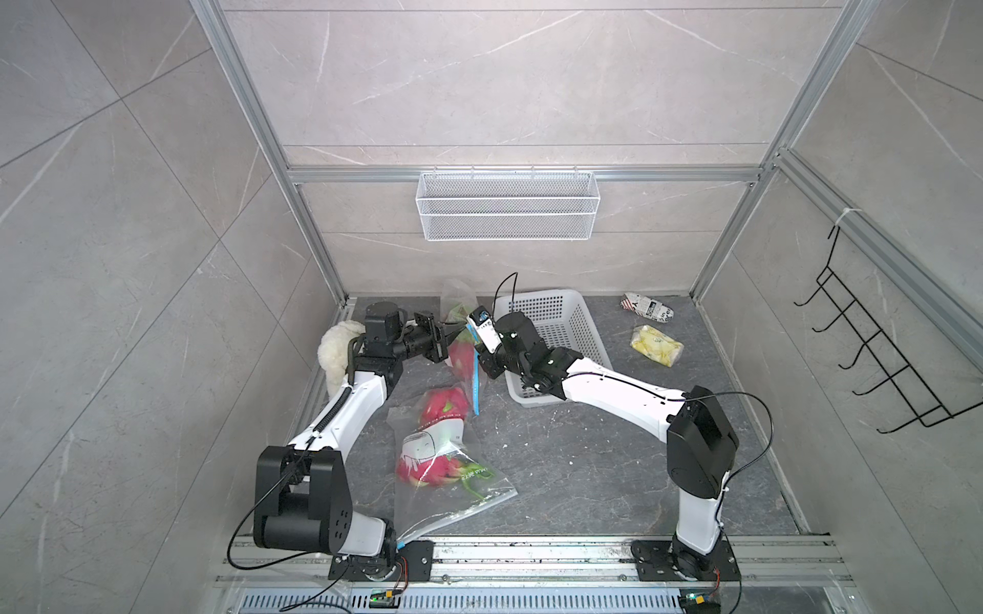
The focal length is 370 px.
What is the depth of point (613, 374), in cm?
58.0
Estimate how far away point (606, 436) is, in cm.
92.3
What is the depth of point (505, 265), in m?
1.18
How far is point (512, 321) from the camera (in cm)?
65.8
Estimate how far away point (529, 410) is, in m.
0.96
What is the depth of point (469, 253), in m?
1.15
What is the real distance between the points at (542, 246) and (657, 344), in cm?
43.8
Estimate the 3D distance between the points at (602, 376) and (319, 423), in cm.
40.5
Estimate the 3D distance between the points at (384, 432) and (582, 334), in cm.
58.8
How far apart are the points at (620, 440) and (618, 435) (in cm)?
1.2
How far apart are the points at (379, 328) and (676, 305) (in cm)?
96.0
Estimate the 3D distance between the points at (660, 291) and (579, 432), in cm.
59.5
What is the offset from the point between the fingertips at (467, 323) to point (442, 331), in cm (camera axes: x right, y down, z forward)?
-4.3, 1.7, -7.2
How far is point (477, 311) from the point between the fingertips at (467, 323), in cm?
9.2
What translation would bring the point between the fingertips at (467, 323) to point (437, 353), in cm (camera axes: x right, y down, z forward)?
-5.3, 6.1, -6.5
